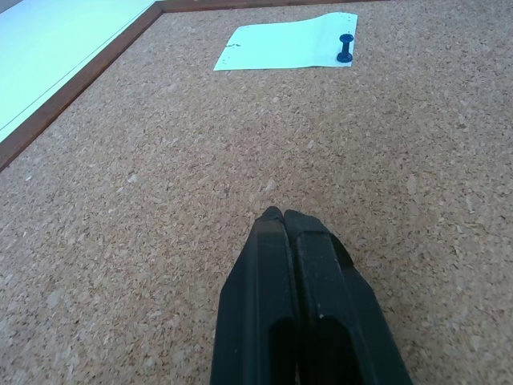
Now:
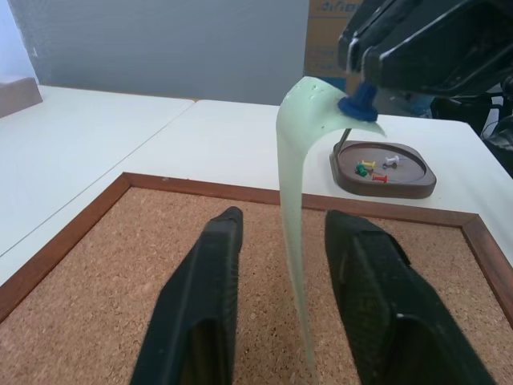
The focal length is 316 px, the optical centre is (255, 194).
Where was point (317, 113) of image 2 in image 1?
moved
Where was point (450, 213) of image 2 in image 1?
out of view
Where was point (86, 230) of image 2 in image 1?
[119, 53]
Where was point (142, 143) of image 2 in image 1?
out of view
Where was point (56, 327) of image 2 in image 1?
[92, 124]
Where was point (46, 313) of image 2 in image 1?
[84, 115]
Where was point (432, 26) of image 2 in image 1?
moved
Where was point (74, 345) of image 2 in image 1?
[106, 135]
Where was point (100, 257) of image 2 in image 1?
[131, 72]
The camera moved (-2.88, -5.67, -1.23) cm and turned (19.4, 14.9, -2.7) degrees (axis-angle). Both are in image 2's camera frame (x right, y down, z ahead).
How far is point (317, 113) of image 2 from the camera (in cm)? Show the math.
Same point in image 1: it moved, so can't triangulate
Depth by eye ~ 8.6 cm
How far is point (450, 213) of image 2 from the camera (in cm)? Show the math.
Same point in image 1: out of view, so can't triangulate
Depth by eye ~ 24.3 cm
